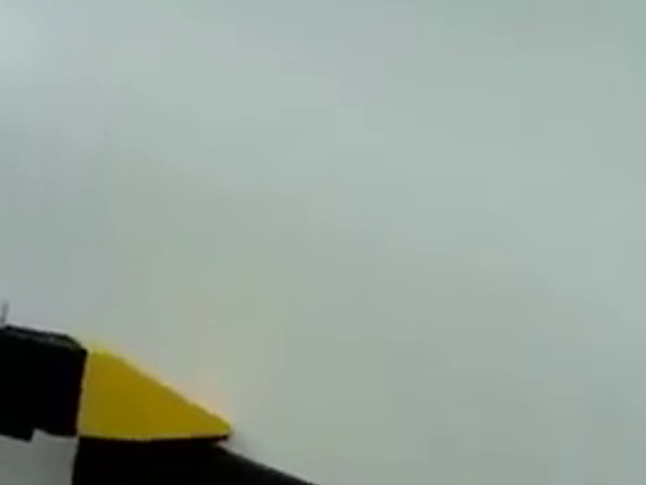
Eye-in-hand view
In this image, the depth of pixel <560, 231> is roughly 118 mm.
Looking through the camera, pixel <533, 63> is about 138 mm away.
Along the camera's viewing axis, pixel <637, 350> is 103 mm out.
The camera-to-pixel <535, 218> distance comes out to 120 mm.
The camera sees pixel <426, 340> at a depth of 118 mm.
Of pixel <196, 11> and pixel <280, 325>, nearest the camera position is pixel <280, 325>.
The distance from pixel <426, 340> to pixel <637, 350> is 51 mm.
